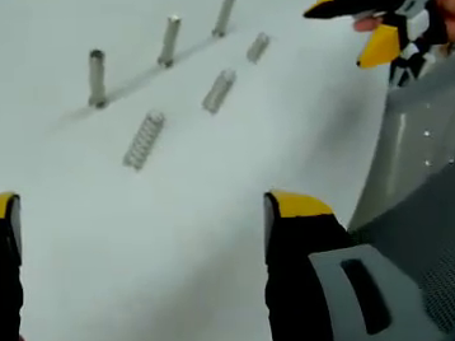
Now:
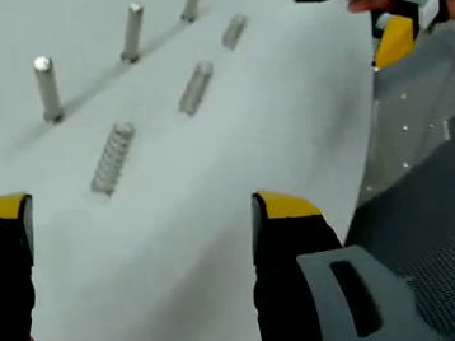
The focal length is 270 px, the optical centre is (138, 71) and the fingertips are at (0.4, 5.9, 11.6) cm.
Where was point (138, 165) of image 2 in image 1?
[165, 150]
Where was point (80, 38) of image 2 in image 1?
[123, 41]
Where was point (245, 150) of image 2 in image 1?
[258, 148]
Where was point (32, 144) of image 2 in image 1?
[75, 124]
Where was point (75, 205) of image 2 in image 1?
[108, 176]
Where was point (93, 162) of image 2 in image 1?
[127, 141]
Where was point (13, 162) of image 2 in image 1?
[57, 137]
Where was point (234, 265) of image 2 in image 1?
[247, 260]
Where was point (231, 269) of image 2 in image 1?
[244, 264]
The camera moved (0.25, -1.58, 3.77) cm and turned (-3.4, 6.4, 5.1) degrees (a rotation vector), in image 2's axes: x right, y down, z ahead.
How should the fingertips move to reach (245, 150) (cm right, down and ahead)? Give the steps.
In image 1: (258, 148)
Lens distortion: large, but it mostly cancels out here
Without the rotation = (258, 148) rotated by (3.4, -6.4, -5.1) degrees = (227, 119)
Disparity in y = 119 - 150 = -31 px
Pixels from centre = 119 - 71 = 48 px
Depth = (focal length * move down - pixels from centre * move ahead) / disparity = (270 * (-1.58) - 48 * 3.77) / (-31) = (-426.6 - 180.96) / (-31) = -607.56 / (-31) = 19.6 cm
Right of the camera: about 8.5 cm
Down from the camera: about 6.3 cm
Offset = (right, down, depth) - fingertips = (8.5, 6.3, 19.6) - (0.4, 5.9, 11.6) = (8.1, 0.4, 8.0) cm
Between the fingers? no
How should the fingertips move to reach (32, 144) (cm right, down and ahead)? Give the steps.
In image 1: (75, 124)
Lens distortion: too large to triangulate
Depth by eye: about 17.9 cm
Right of the camera: about -7.6 cm
Down from the camera: about 5.3 cm
Offset = (right, down, depth) - fingertips = (-7.6, 5.3, 17.9) - (0.4, 5.9, 11.6) = (-8.0, -0.6, 6.3) cm
Between the fingers? no
